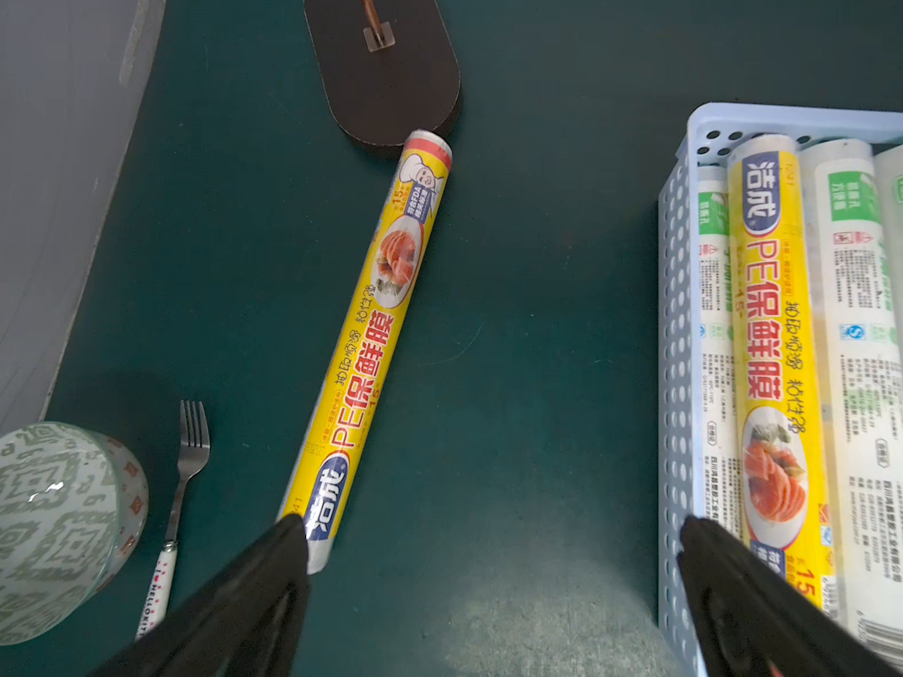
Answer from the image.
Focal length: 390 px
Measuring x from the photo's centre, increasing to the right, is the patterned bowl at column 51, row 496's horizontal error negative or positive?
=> negative
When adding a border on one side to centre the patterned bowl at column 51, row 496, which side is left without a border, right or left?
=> right
